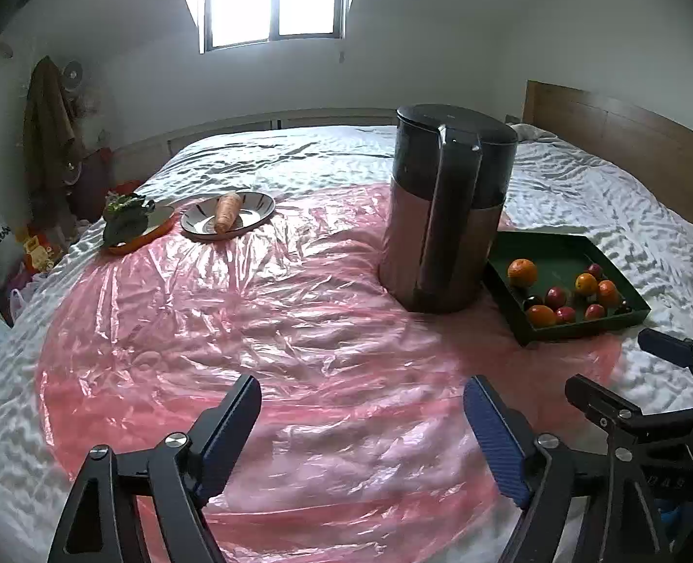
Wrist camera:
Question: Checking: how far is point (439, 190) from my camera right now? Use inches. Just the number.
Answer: 8.3

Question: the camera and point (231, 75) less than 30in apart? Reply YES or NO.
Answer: NO.

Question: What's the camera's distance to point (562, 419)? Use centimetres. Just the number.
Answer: 19.2

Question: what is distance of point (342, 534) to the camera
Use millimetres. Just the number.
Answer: 138

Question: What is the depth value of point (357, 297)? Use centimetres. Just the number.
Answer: 35.8

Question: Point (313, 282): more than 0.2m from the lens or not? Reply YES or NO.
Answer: YES.

